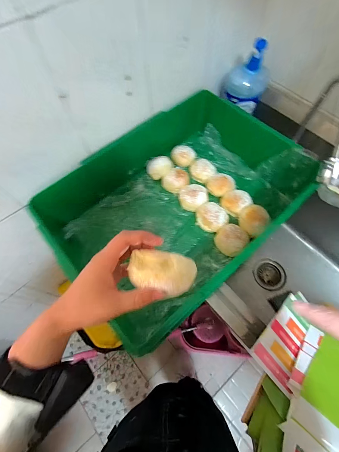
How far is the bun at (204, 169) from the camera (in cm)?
68.7
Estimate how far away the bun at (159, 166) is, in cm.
67.7
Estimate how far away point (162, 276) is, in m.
0.235
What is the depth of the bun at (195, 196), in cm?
64.0
